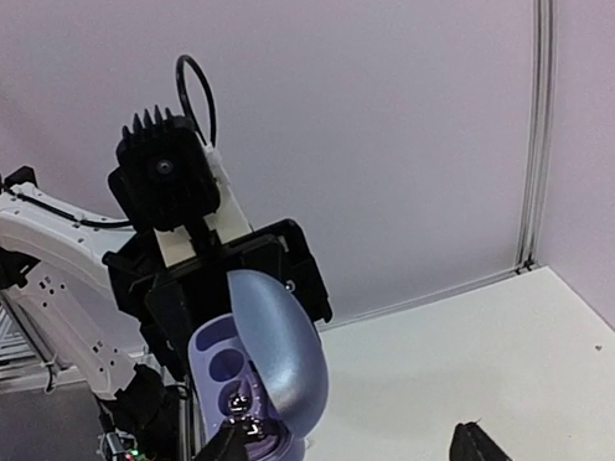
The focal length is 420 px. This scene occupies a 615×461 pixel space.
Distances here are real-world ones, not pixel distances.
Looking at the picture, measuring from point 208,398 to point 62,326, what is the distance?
1.367 feet

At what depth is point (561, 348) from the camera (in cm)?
59.8

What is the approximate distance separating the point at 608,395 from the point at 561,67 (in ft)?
1.804

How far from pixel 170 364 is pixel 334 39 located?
50.6 cm

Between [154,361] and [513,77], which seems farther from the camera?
[154,361]

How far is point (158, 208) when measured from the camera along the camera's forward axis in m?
0.187

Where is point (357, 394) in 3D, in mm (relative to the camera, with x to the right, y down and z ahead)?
(75, 254, 617)

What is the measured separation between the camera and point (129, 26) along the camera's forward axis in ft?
1.659

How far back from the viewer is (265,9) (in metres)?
0.530

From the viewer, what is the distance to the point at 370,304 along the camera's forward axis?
82.6 cm

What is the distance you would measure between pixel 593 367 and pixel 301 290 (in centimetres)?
59.7

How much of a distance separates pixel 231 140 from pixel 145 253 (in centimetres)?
32.9

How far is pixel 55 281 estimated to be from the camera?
443mm

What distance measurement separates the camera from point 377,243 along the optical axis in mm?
758

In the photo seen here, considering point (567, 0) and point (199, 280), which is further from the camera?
point (567, 0)

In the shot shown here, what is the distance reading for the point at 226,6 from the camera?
0.519 metres

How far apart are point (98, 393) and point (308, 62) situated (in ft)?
1.773

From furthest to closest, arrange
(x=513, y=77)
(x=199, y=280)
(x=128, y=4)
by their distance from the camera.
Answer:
1. (x=513, y=77)
2. (x=128, y=4)
3. (x=199, y=280)

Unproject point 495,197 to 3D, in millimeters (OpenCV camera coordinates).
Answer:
(361, -64, 760)

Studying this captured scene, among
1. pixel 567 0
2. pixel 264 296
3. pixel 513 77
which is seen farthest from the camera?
pixel 513 77

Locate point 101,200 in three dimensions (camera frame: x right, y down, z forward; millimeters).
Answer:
(-329, -48, 620)

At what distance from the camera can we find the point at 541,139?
0.692m

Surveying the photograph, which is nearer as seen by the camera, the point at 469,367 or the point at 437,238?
the point at 469,367
